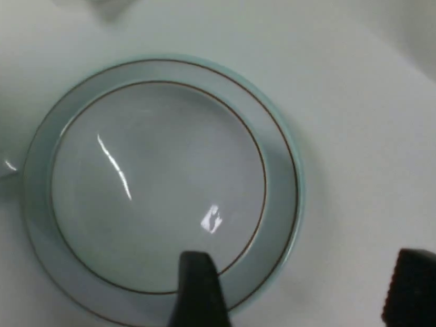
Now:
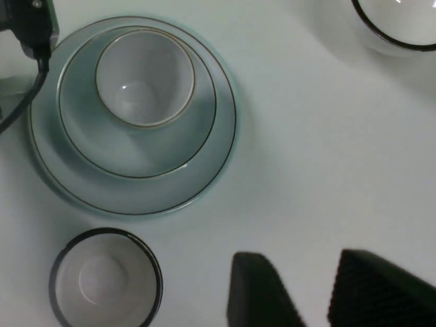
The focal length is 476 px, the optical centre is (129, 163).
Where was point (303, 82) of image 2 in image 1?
[393, 127]
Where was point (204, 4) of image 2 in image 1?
[245, 28]
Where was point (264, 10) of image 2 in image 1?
[330, 27]
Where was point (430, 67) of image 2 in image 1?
out of view
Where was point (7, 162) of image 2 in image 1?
[1, 263]
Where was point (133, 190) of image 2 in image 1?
[161, 299]
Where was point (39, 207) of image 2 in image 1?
[43, 321]
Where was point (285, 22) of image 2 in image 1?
[363, 42]
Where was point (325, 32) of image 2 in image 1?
[422, 51]
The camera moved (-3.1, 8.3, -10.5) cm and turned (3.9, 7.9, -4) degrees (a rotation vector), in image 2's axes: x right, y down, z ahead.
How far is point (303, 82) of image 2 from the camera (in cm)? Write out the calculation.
In image 1: (393, 127)
Lens distortion: small
Corrected for the turn = (393, 127) rotated by (-3.9, -7.9, 4) degrees = (313, 176)
Shift in y = 176 - 82 = 94 px
Pixels from centre = 176 - 163 = 13 px
Depth = (focal length * move down - pixels from centre * move ahead) / shift = (476 * 8.3 - 13 * (-10.5)) / 94 = (3950.8 - (-136.5)) / 94 = 4087.3 / 94 = 43.5 cm
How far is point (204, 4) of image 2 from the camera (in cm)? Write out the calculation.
In image 1: (245, 28)
Lens distortion: small
Corrected for the turn = (245, 28) rotated by (-3.9, -7.9, 4) degrees = (184, 71)
Shift in y = 71 - 4 = 67 px
Pixels from centre = 71 - 163 = -92 px
Depth = (focal length * move down - pixels from centre * move ahead) / shift = (476 * 8.3 - (-92) * (-10.5)) / 67 = (3950.8 - 966) / 67 = 2984.8 / 67 = 44.5 cm
